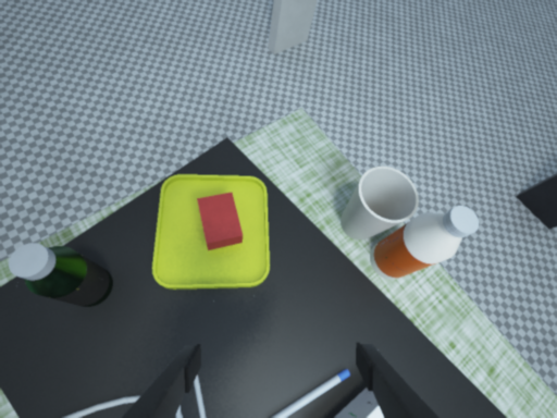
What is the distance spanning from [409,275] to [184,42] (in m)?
1.689

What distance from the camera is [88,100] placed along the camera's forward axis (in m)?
1.428

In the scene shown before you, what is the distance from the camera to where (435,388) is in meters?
0.402

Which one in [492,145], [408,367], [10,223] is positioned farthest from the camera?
[492,145]

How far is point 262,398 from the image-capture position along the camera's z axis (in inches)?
14.56

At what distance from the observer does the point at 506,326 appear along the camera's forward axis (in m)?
1.283

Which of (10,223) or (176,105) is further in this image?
(176,105)

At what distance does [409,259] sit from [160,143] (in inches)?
50.32

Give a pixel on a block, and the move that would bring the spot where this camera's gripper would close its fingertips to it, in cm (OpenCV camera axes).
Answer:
(220, 221), offset (-7.7, -4.7, 27.4)

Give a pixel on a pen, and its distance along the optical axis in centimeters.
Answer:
[312, 395], 37.1 centimeters

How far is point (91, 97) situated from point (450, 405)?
168.2 centimetres

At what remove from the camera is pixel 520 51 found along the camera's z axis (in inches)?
80.24

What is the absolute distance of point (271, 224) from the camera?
45.9cm

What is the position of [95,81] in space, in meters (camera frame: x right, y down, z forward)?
(-0.867, -0.604, 1.476)

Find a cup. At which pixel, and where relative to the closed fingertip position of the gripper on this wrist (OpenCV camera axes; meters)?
(382, 199), offset (0.149, -0.077, 0.311)

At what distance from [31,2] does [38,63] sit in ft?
1.421

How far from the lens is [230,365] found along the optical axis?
14.92 inches

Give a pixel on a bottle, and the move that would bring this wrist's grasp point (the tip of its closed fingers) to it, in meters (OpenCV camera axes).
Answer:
(61, 274), offset (-0.203, -0.002, 0.154)

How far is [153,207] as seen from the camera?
44.4 centimetres

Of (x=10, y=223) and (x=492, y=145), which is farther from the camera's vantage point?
(x=492, y=145)

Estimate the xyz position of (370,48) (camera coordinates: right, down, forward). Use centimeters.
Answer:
(54.3, -94.7, 184.3)

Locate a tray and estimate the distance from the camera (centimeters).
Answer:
[186,240], 42.9 centimeters
